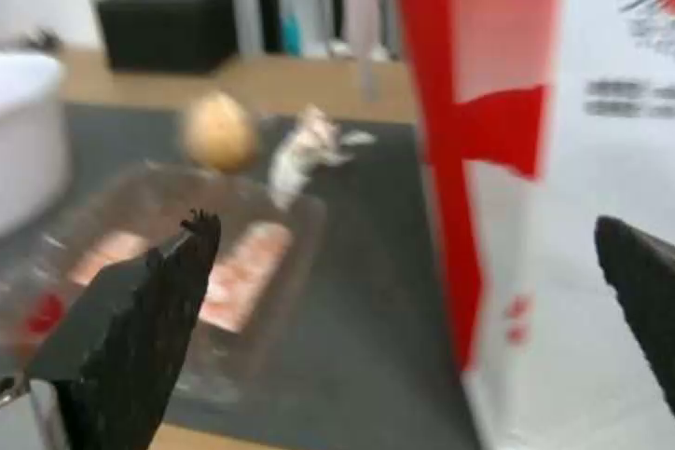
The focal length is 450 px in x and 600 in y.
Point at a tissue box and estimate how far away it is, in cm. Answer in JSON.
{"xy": [174, 34], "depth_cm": 77.4}
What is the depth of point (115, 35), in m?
0.791
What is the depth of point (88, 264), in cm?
39.1
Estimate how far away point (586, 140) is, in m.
0.185
